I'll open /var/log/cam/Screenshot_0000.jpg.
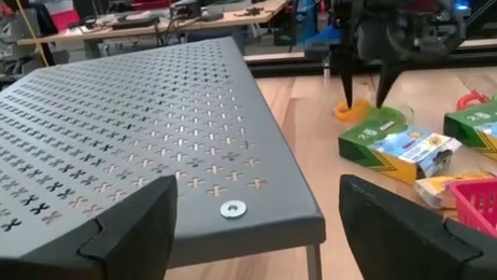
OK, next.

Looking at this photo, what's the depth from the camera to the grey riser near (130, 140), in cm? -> about 18.4 cm
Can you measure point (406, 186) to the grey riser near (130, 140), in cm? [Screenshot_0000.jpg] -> about 29.3 cm
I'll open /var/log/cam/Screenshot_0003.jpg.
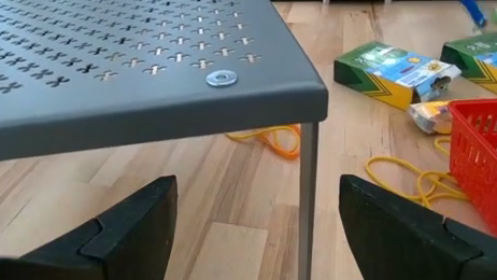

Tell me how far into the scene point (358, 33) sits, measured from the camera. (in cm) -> about 52.1 cm
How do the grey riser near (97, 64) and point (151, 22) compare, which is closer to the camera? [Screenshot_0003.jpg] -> the grey riser near (97, 64)
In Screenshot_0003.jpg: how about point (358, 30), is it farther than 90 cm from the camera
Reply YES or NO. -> NO
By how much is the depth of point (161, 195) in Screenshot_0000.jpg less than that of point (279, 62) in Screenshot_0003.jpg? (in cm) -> 2.2 cm
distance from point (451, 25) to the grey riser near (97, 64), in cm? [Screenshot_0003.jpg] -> about 55.7 cm
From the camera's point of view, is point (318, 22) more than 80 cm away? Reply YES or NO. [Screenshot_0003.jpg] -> NO
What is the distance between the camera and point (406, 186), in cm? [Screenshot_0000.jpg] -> about 36.7 cm
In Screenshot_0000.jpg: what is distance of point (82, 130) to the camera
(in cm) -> about 20.4 cm
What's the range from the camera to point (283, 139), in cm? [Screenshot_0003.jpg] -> about 33.1 cm
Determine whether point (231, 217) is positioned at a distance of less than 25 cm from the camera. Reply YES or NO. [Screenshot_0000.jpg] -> YES
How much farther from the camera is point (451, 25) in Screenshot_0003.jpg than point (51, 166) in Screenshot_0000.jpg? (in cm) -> 35.7 cm
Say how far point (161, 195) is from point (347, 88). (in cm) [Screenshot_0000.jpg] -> about 46.9 cm
